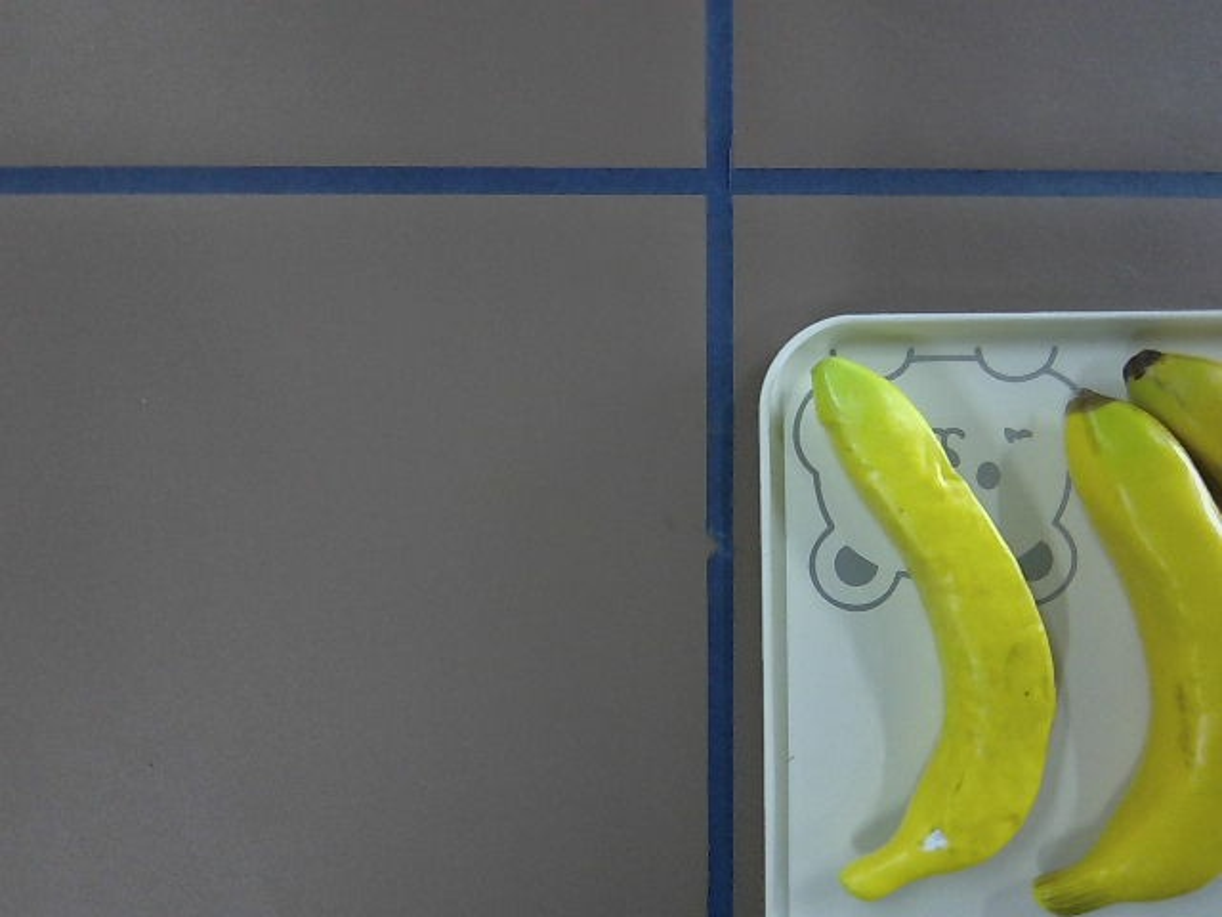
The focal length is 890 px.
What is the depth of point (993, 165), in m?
0.332
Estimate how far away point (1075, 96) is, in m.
0.331
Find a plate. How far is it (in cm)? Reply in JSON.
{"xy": [850, 663], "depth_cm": 33.9}
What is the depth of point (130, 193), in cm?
32.3
